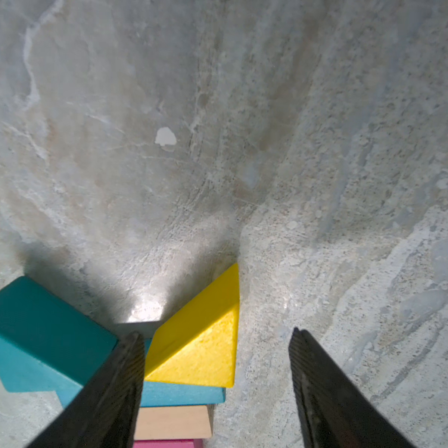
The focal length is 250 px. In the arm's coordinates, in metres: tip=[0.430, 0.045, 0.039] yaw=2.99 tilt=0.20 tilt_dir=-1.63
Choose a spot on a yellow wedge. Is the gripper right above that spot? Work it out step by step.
Yellow wedge: pixel (197, 349)
Where the gripper would land: (214, 353)
Offset right in the picture: about -0.006 m
Offset up in the picture: about 0.002 m
Picture right, in the arm's axes = (cos(yaw), sin(yaw)) = (cos(2.99), sin(2.99)) = (-0.989, 0.151)
Picture up, in the arm's axes = (-sin(yaw), cos(yaw)) = (-0.151, -0.989)
Move = offset right * picture right + offset up * picture up = -0.006 * (-0.989, 0.151) + 0.002 * (-0.151, -0.989) = (0.006, -0.003) m
Goal = tip + move = (0.430, 0.045) + (0.006, -0.003) = (0.436, 0.042) m
Length of the move = sqrt(0.006^2 + (-0.003)^2) = 0.007 m
Lined up (within 0.02 m)? 0.007 < 0.02, so yes
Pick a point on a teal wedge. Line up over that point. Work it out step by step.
Teal wedge: pixel (34, 329)
Where the gripper would land: (214, 353)
Offset right in the picture: about -0.078 m
Offset up in the picture: about 0.002 m
Picture right, in the arm's axes = (cos(yaw), sin(yaw)) = (cos(2.99), sin(2.99)) = (-0.989, 0.151)
Picture up, in the arm's axes = (-sin(yaw), cos(yaw)) = (-0.151, -0.989)
Move = offset right * picture right + offset up * picture up = -0.078 * (-0.989, 0.151) + 0.002 * (-0.151, -0.989) = (0.077, -0.014) m
Goal = tip + move = (0.430, 0.045) + (0.077, -0.014) = (0.507, 0.031) m
Length of the move = sqrt(0.077^2 + (-0.014)^2) = 0.078 m
Lined up to begin with (within 0.02 m)? 0.078 >= 0.02, so no
